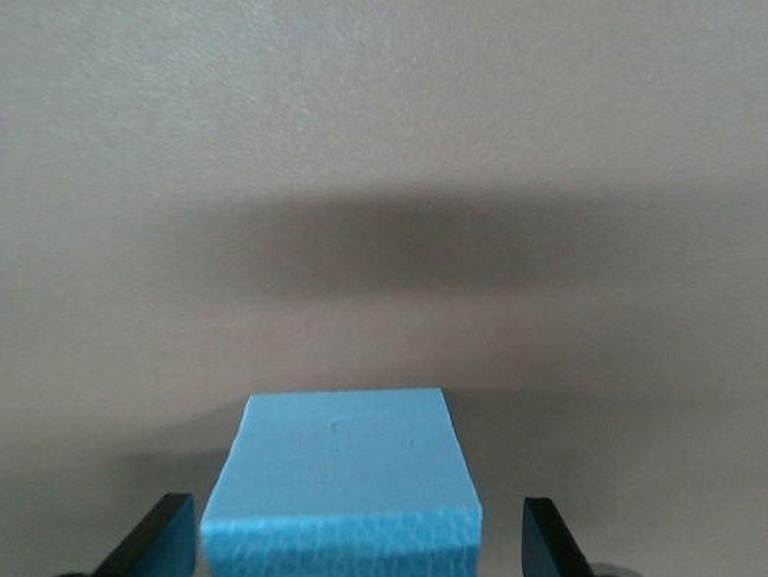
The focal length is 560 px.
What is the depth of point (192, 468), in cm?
18.2
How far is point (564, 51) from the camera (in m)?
0.154
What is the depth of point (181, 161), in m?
0.153
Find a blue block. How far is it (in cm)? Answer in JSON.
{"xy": [341, 524], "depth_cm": 11.7}
